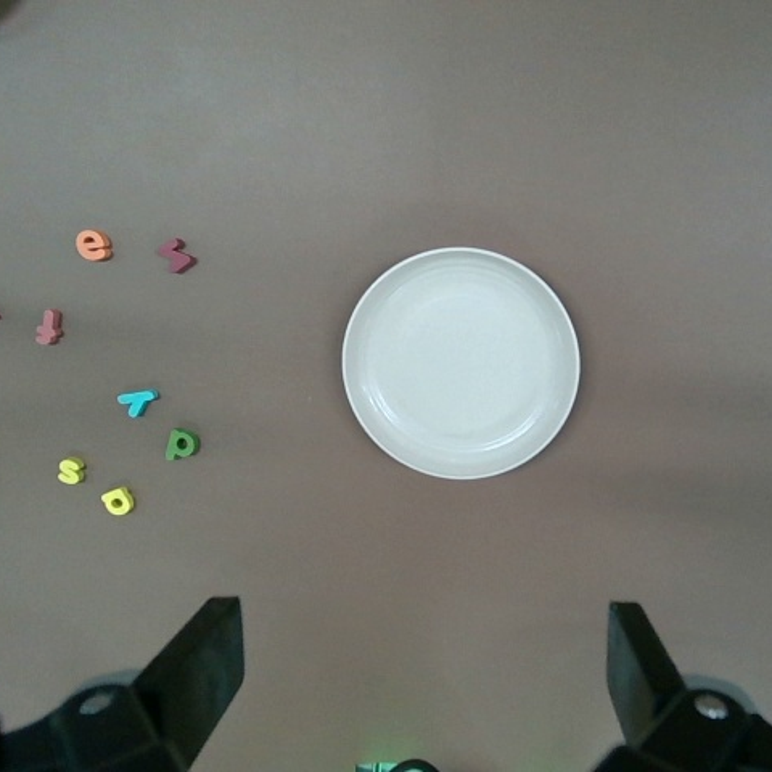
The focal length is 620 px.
Operator: What is the distance between the camera and the beige plate at column 460, row 362? No need to be exact.
Robot: 0.54 meters.
Operator: Compute the x-y correction (tool frame, no approach) needed to point the gripper at the beige plate at column 460, row 362. No need to be exact.
Robot: Right by 0.00 meters and up by 0.04 meters.
